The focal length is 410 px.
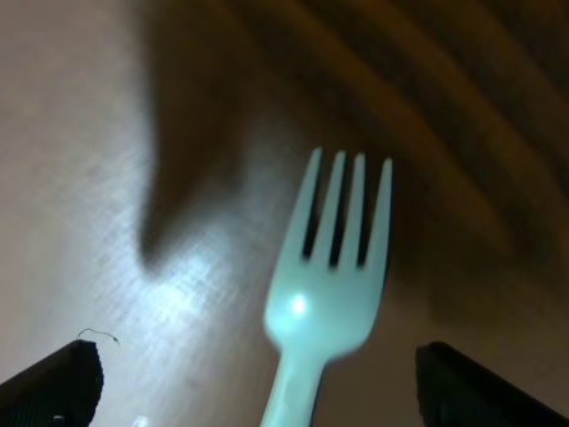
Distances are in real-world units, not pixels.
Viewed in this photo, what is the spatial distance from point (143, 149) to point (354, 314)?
0.200ft

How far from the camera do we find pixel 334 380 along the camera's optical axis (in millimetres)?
123

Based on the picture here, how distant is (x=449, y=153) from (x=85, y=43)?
0.079 meters

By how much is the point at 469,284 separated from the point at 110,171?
0.091 meters

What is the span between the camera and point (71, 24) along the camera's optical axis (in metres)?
0.081

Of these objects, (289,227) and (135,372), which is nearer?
(289,227)

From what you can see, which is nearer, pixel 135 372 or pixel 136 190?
pixel 136 190

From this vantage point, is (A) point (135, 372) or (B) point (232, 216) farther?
(A) point (135, 372)

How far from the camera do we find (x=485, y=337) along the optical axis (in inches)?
4.42

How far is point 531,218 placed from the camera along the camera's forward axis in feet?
0.315

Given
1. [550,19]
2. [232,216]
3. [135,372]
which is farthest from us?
[135,372]

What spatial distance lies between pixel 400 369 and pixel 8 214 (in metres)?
0.115

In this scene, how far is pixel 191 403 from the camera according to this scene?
13.2cm

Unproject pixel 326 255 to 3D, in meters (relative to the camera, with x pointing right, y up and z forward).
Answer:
(0.009, -0.009, 0.092)

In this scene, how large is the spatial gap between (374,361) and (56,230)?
9.4cm

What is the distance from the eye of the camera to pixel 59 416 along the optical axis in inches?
3.08

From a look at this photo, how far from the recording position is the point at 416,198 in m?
0.095

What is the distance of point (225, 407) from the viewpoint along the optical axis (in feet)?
0.431

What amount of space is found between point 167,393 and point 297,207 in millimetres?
80

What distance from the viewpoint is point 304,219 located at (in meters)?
0.095

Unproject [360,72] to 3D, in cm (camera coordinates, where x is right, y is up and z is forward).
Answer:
(1.5, 2.8, 8.3)

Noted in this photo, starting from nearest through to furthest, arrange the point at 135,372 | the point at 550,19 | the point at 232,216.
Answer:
the point at 550,19
the point at 232,216
the point at 135,372

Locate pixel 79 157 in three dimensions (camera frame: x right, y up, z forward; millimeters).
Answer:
(-49, 13, 94)
